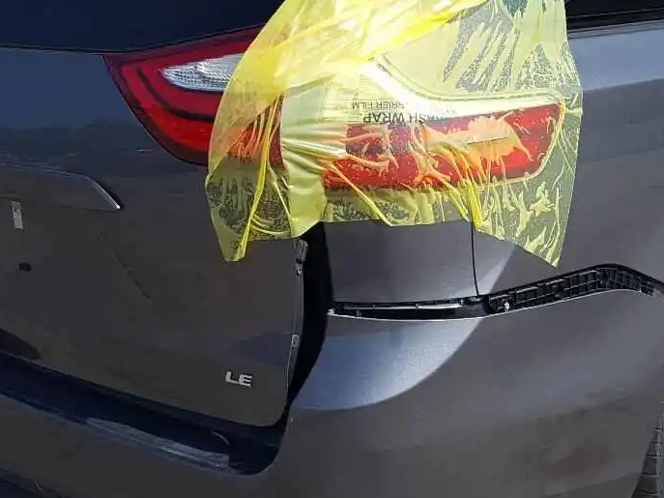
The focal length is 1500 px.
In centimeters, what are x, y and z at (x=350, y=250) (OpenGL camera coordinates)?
(3, 0, -271)

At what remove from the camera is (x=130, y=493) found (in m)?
3.04

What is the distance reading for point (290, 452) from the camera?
2789 millimetres

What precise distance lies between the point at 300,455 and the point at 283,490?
0.08 metres

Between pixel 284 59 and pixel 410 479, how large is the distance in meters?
0.80

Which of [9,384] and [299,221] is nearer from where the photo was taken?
[299,221]

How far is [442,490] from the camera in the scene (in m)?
2.80

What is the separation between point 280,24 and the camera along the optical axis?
267 cm

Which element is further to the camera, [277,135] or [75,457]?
[75,457]

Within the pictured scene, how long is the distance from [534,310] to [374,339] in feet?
1.07

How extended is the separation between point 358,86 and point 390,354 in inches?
19.3

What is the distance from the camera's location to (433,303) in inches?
107

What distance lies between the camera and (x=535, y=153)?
2.77 metres

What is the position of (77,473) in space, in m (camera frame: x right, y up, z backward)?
(-0.51, -0.45, -3.12)

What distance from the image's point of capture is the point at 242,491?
285cm

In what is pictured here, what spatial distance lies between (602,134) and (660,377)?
535mm

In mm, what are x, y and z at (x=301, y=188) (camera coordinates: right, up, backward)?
(-53, 107, -2628)

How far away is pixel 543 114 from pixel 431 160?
0.28 m

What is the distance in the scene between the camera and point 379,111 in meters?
2.62

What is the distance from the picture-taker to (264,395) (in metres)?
2.85
